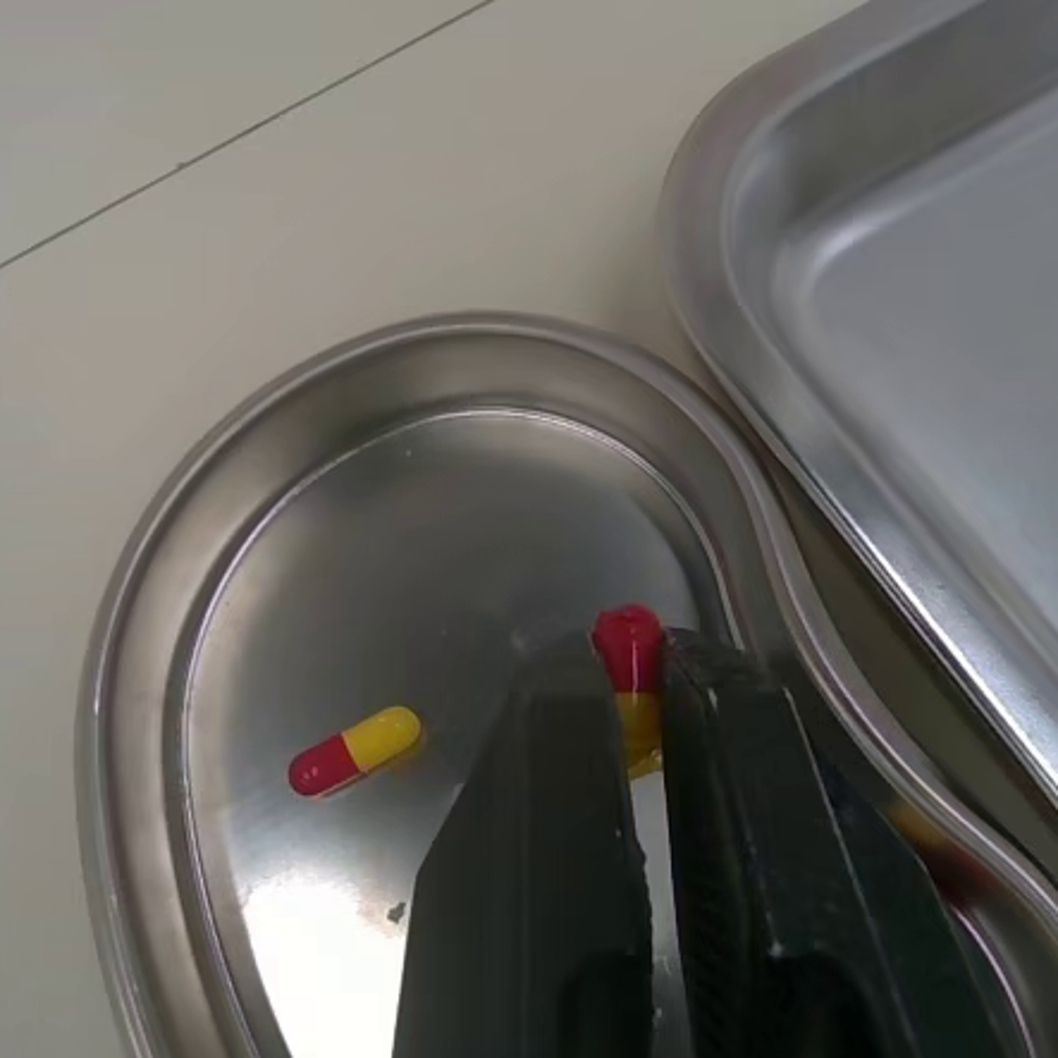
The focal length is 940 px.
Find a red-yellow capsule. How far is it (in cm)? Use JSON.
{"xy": [368, 746], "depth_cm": 15.7}
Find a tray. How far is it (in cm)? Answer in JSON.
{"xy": [433, 500], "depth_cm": 16.7}
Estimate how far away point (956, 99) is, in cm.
18.2
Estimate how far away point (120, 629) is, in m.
0.154
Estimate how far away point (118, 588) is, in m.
0.154
